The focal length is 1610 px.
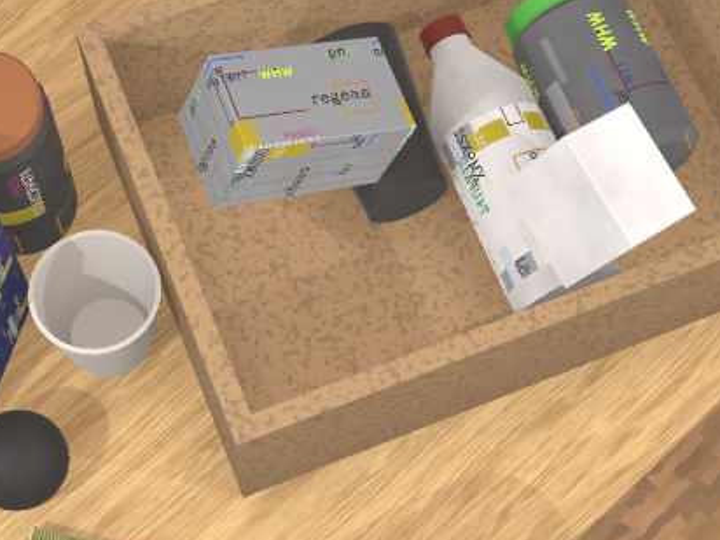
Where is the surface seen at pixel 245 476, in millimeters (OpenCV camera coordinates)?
(-63, 114, 888)

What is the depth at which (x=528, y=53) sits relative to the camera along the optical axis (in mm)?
976

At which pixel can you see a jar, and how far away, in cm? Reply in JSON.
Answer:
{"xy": [4, 144], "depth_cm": 84.7}

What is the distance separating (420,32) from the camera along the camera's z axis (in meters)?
1.043

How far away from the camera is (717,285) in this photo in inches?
36.22

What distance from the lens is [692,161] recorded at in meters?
1.018

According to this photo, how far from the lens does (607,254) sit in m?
0.862

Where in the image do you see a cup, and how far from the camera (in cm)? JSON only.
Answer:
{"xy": [96, 301], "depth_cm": 96.8}

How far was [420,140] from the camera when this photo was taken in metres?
0.948

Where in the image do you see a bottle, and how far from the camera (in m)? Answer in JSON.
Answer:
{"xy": [488, 152], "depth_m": 0.945}

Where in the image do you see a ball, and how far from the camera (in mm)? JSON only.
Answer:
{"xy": [18, 460], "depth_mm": 879}

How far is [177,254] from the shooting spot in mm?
857

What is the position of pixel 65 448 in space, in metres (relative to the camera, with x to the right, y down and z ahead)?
(-0.165, 0.100, 0.904)

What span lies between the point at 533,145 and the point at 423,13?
13.9cm

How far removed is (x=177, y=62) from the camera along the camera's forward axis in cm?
96.0
